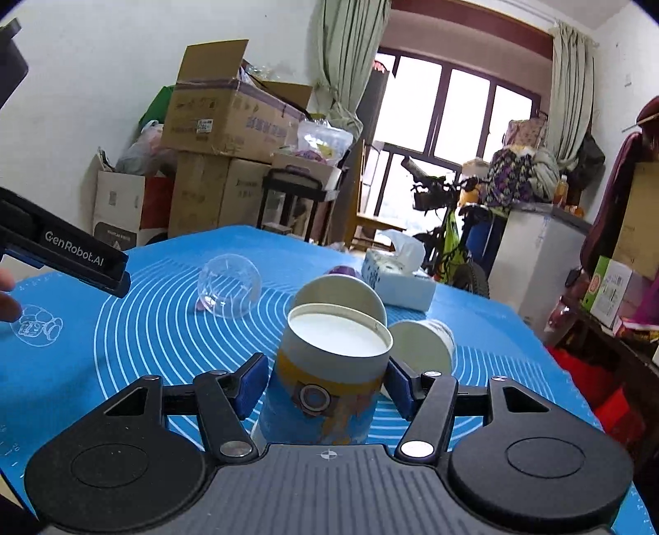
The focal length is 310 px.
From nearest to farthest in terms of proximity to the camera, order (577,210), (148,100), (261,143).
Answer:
(261,143), (148,100), (577,210)

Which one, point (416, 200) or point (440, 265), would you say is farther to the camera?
point (416, 200)

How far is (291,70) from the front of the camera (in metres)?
1.506

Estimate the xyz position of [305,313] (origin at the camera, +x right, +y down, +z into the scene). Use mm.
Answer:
(-11, 12, 139)

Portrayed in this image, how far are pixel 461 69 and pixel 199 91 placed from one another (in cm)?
300.7

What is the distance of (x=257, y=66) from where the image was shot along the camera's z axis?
59.85 inches

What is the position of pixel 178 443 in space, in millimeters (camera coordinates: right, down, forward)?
(-32, 33, 54)

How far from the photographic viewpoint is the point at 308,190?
882 millimetres

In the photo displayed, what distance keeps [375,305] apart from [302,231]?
1422 millimetres

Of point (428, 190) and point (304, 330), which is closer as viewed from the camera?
point (304, 330)

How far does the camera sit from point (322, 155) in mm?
898

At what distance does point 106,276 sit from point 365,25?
227.9 cm

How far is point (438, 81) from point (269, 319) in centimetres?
332.3

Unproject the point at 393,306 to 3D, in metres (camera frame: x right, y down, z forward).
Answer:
(0.095, 0.027, 0.448)

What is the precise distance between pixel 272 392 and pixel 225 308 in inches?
7.51

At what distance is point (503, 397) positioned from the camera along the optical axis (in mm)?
74

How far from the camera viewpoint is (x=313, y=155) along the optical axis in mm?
893

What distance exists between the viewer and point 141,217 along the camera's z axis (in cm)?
90.9

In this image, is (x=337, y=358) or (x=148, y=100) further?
(x=148, y=100)

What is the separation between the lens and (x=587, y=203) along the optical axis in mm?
1467

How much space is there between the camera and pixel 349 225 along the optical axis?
2040 mm

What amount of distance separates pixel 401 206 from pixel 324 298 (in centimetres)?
296.8

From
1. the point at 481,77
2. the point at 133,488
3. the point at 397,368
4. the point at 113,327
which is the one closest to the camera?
the point at 133,488
